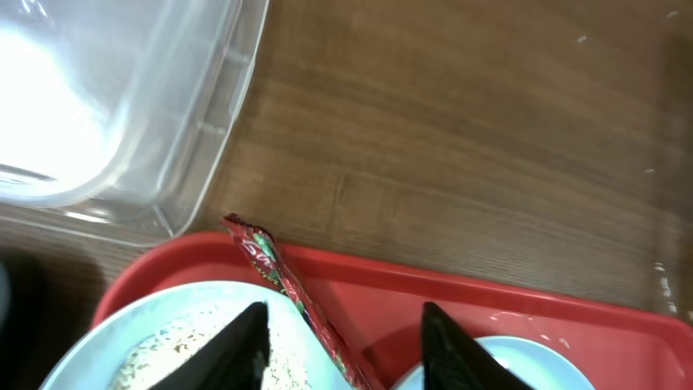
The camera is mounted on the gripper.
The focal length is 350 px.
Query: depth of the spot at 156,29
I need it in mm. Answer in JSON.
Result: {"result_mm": 190}
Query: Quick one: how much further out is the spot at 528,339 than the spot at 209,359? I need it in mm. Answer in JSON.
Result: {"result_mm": 166}
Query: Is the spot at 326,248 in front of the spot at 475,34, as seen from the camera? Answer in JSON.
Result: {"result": true}
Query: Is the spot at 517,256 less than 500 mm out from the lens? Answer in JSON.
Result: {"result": true}
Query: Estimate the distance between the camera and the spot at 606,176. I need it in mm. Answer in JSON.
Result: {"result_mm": 278}
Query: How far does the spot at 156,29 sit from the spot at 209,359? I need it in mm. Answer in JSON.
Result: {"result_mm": 191}
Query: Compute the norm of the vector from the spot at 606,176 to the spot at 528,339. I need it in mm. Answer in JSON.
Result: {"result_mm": 150}
